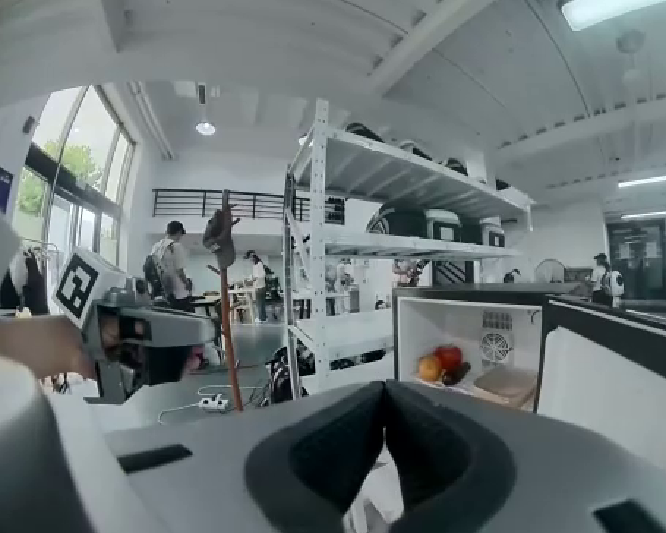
Pick the nearer of the surface at (236, 315) and the surface at (504, 325). Tell me briefly.
The surface at (504, 325) is the nearer one.
Along the viewing direction, how far away is the fruit at (432, 365)? Tell me briefly.
Its depth is about 52 cm.
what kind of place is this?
A large indoor workspace with big windows
Estimate the camera's range to the surface at (343, 327). Tell me briefly.
Its depth is about 110 cm.
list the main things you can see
An open mini fridge with produce inside, a metal shelving rack, a coat stand with a cap on it, a gripper with a square marker, and a few people in the background.
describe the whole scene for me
The view looks out over dark gripper fingers into a bright, high-ceilinged room. On the right a small fridge stands open with some produce and a tray-like container inside, next to a tall white metal rack. On the left a hand holds another gripper with a black and white marker, and people are standing around further back.
